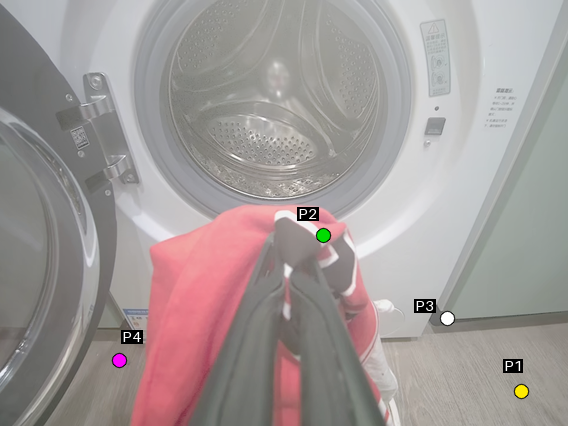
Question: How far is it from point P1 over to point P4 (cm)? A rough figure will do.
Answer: Around 84 cm

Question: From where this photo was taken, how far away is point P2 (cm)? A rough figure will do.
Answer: Around 10 cm

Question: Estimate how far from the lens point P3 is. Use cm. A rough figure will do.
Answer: Around 59 cm

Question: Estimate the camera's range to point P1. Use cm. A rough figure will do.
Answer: Around 55 cm

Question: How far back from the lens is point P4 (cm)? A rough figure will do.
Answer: Around 65 cm

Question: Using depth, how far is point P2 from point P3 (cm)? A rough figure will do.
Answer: Around 63 cm

